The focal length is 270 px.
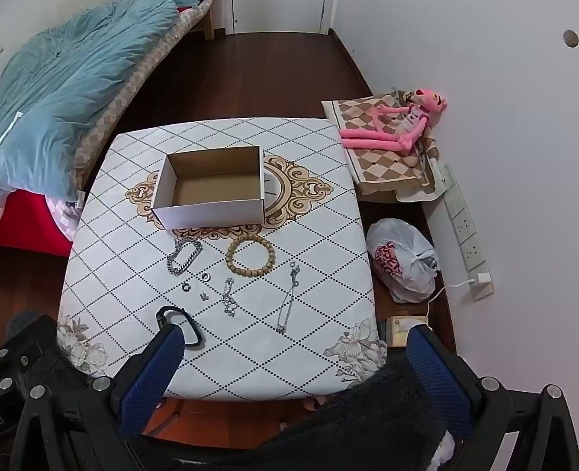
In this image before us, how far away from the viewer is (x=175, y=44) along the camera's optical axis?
1004 millimetres

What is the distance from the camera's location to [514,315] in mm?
461

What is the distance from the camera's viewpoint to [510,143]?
1.502ft

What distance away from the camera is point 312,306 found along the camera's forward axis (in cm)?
38.4

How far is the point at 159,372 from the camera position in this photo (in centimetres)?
8.1

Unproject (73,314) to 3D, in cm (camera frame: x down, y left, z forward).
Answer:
(13.3, 38.6, 34.3)

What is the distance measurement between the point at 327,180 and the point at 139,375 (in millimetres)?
471

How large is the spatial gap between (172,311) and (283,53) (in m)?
1.960

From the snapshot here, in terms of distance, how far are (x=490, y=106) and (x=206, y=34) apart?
227.5cm

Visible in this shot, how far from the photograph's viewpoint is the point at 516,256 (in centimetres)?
47.0

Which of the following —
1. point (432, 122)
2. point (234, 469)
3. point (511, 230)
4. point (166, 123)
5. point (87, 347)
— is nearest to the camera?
point (234, 469)

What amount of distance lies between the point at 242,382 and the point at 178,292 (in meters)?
0.168

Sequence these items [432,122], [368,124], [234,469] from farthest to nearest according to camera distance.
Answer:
[368,124] → [432,122] → [234,469]

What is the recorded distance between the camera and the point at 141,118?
1.238 meters

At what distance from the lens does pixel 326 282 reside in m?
0.402

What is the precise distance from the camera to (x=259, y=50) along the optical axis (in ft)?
5.499

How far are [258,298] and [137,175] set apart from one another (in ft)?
1.209

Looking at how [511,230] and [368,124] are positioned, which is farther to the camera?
[368,124]

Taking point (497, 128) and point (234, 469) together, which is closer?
point (234, 469)

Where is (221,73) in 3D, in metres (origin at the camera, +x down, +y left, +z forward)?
(-1.060, 0.445, 1.474)

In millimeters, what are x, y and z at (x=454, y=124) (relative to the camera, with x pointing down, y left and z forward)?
(-359, -516, 674)

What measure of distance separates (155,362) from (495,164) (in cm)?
77.4
